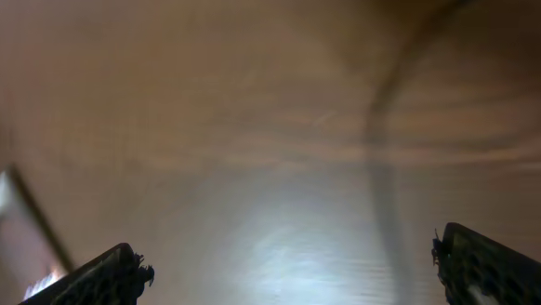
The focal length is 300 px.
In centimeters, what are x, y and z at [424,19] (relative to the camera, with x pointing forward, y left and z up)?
(22.3, -11.7, 10.1)

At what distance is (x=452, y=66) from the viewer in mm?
221

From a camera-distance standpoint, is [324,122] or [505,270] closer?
[505,270]

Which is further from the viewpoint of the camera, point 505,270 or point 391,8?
point 391,8

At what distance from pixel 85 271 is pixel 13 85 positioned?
0.38m

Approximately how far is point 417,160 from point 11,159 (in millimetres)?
431

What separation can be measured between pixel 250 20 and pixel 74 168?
0.24 metres

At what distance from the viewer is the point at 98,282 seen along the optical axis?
0.08m

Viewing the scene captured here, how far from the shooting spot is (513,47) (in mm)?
209

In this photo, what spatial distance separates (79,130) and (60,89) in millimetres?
49

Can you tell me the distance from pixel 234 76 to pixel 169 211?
14.6cm

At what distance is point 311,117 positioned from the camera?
0.25 metres

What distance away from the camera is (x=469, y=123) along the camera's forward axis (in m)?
0.22

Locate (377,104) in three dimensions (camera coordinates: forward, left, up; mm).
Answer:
(238, -86, 38)

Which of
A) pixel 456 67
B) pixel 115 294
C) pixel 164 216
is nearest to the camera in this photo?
pixel 115 294

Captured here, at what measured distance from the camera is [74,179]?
329 mm

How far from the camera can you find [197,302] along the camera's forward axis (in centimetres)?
30.2

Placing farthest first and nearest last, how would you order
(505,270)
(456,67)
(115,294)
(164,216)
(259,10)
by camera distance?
1. (164,216)
2. (259,10)
3. (456,67)
4. (115,294)
5. (505,270)

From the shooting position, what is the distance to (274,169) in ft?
0.88

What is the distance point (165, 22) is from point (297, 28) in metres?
0.13

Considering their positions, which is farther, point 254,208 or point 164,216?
point 164,216

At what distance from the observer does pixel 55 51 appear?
1.052 ft

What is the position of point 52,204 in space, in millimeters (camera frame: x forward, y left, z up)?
(341, 244, -58)
